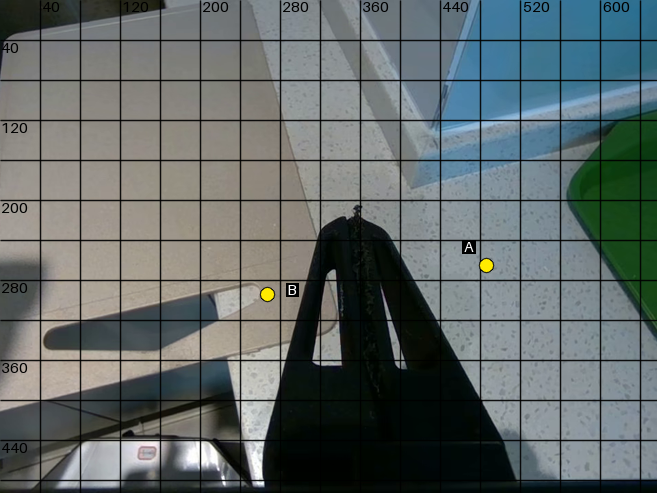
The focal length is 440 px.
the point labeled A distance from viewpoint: 0.344 m
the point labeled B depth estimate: 0.318 m
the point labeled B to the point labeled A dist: 0.168 m
